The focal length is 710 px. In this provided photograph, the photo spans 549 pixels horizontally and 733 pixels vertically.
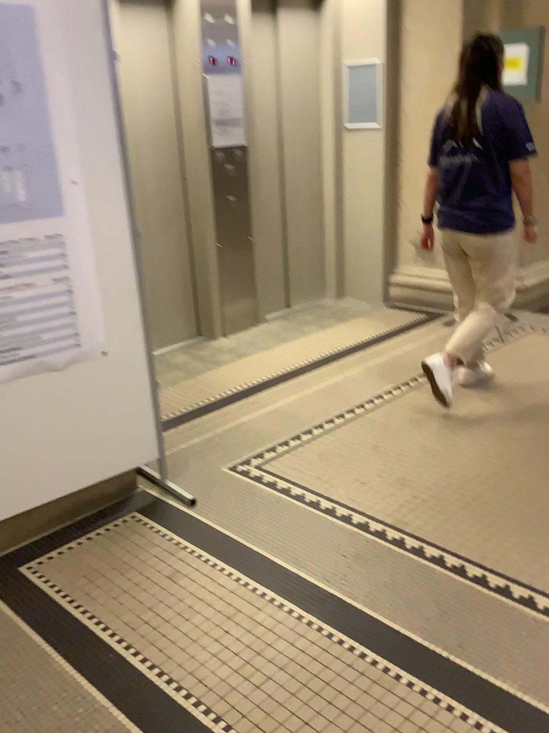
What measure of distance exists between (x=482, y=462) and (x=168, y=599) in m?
1.50

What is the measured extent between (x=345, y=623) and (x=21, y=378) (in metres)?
1.35

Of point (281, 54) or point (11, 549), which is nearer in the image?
point (11, 549)

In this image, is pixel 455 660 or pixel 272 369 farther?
pixel 272 369

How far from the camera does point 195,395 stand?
398cm

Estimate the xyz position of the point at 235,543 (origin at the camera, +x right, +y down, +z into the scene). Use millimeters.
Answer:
(-143, 641, 2586)

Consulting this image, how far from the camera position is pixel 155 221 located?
4578mm

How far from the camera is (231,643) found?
209cm

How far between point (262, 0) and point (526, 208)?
7.80 ft

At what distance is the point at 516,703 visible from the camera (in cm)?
182

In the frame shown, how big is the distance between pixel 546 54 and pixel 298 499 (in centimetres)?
314

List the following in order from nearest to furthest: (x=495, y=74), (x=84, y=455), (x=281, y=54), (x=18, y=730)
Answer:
(x=18, y=730) → (x=84, y=455) → (x=495, y=74) → (x=281, y=54)

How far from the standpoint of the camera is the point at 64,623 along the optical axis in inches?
86.7

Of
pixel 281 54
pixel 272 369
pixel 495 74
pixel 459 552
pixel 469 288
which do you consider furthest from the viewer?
pixel 281 54

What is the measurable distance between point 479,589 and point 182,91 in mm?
3433

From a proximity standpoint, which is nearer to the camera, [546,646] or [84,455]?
[546,646]

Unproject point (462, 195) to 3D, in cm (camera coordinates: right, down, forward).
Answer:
(88, -80, 334)

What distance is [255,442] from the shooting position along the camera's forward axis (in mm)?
3371

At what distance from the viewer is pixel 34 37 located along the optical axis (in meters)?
2.23

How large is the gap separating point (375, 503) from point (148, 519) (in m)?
0.89

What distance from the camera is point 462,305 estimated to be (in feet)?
12.3

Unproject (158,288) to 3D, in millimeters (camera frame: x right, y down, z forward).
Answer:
(-770, -515, 4725)

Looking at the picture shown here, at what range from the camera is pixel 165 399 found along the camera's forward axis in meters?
3.93
